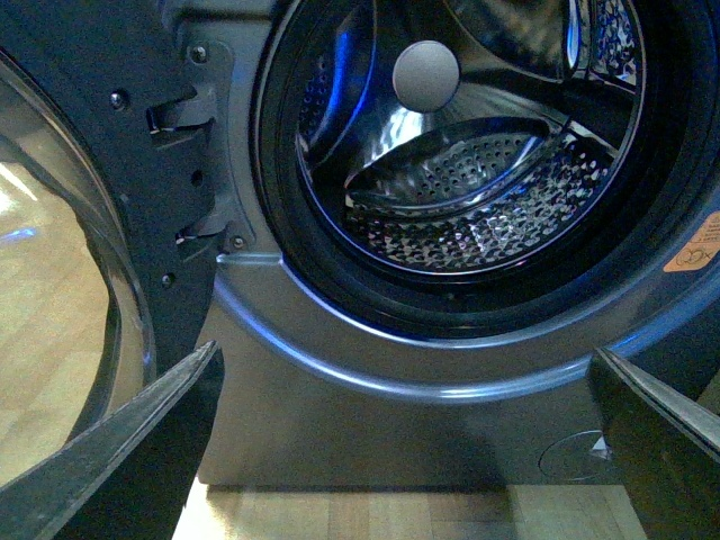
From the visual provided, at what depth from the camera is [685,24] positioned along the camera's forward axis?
322 millimetres

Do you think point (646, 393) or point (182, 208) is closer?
point (646, 393)

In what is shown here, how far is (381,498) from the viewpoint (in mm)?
626

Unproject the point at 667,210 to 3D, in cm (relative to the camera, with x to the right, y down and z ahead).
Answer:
(27.1, -5.8, 39.2)

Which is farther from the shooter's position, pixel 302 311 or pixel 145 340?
pixel 302 311

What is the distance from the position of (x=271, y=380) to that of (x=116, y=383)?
0.721 ft

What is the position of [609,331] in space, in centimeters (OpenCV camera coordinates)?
(26.1, 5.8, 46.7)

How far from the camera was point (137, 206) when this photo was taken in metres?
0.277

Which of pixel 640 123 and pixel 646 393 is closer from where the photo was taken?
pixel 646 393

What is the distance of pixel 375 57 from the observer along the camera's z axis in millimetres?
662

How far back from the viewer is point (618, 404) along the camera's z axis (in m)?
0.088

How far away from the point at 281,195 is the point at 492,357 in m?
0.282

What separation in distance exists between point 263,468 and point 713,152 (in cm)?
59.8

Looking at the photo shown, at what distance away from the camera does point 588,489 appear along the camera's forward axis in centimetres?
63.1

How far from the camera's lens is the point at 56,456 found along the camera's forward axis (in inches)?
2.58

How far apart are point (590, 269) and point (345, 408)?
30.5 cm

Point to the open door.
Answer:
(78, 246)

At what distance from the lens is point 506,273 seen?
50.5 centimetres
